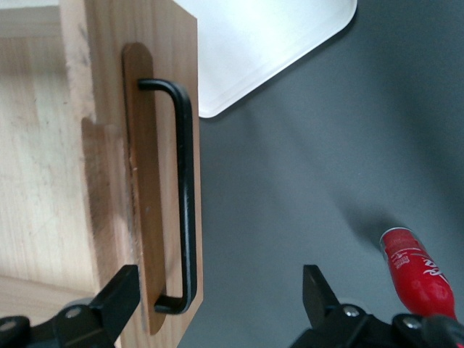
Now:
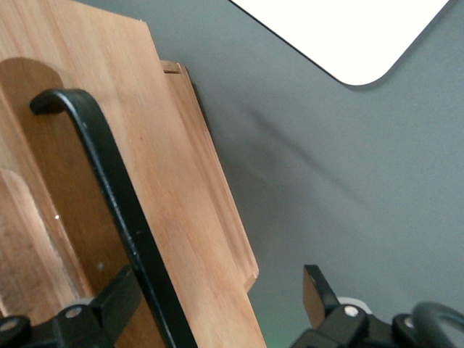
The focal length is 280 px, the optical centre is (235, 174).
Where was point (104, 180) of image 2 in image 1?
moved
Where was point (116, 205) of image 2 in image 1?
moved
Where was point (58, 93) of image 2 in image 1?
moved
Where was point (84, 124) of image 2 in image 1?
moved
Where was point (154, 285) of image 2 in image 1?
moved
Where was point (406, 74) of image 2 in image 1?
[229, 120]
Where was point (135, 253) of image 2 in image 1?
moved
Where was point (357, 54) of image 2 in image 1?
[205, 94]
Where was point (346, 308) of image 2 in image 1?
on the gripper
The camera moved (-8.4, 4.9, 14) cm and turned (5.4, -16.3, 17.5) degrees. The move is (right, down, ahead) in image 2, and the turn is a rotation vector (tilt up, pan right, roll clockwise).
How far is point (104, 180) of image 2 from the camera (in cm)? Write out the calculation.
In image 1: it moved, so can't triangulate
Estimated depth ≈ 11.7 cm
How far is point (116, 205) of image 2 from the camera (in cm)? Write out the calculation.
In image 1: it moved, so can't triangulate
Estimated depth ≈ 11.8 cm
